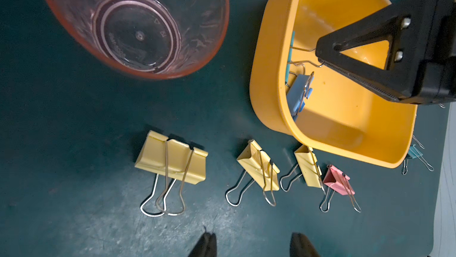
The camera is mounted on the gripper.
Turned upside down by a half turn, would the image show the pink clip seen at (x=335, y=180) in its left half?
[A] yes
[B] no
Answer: [A] yes
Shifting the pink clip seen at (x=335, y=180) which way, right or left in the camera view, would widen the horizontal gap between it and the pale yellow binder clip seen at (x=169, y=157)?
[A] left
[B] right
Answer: [B] right
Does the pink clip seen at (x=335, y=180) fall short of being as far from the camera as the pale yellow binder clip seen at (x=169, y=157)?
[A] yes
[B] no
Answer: [B] no
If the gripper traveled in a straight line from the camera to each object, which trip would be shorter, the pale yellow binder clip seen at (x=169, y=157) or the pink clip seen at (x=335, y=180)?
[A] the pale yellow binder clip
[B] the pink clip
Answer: [A] the pale yellow binder clip
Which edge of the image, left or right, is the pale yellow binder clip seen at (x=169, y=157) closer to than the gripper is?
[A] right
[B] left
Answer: [B] left
